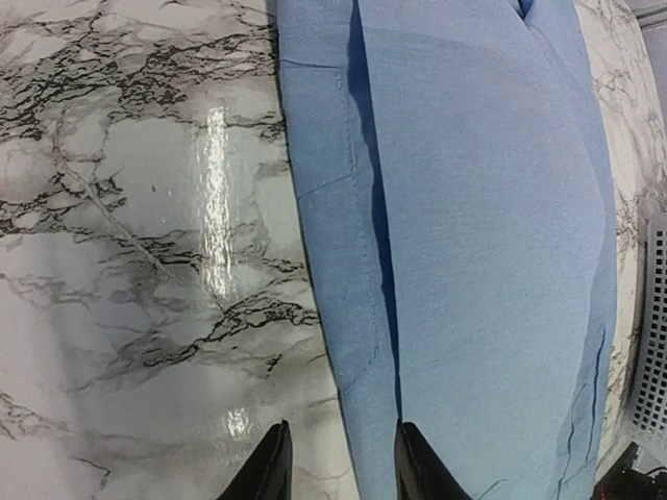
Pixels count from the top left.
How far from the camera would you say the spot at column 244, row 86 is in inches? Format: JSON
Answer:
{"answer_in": 4.6}
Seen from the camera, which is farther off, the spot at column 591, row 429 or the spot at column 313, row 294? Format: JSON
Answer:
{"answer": "spot at column 591, row 429"}
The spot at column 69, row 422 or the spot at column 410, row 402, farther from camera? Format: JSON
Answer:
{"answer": "spot at column 410, row 402"}
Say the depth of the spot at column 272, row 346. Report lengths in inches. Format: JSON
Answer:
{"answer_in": 5.0}
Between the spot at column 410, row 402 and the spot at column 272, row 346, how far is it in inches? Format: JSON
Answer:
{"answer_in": 2.7}
